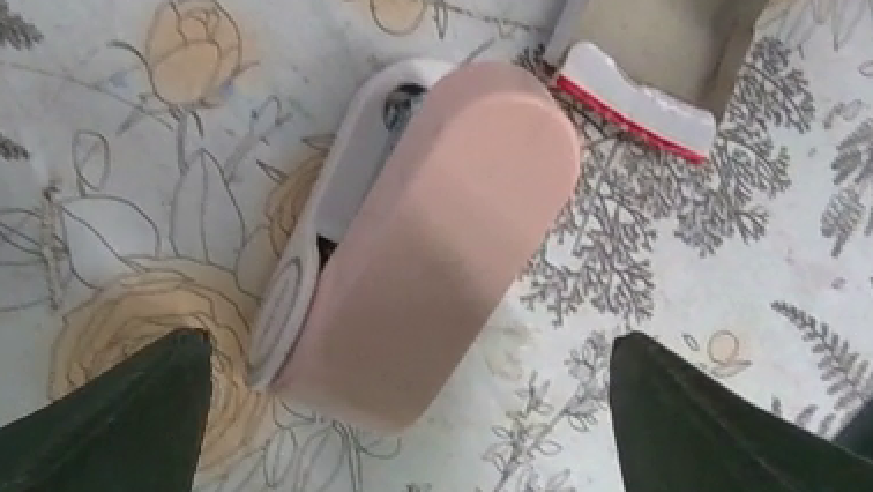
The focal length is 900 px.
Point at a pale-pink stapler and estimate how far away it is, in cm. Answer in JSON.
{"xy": [446, 179], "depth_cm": 12.2}
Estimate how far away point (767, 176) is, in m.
0.196
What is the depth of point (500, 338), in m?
0.179
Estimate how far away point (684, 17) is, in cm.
18.5
